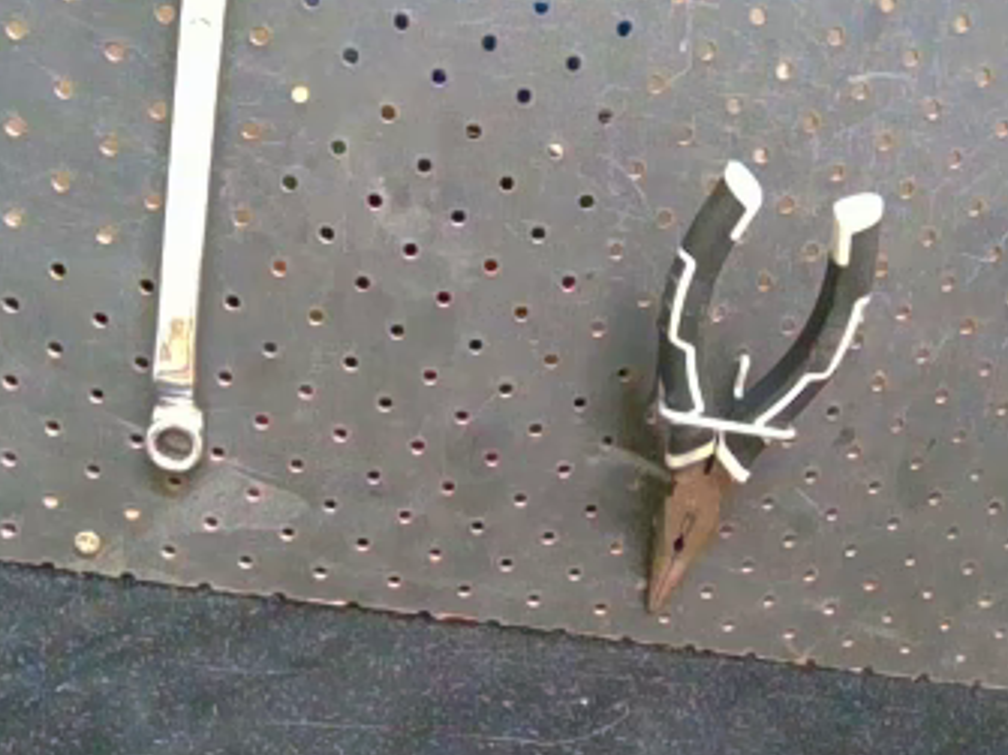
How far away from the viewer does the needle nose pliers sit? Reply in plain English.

The range from the camera to the needle nose pliers is 13.0 inches.

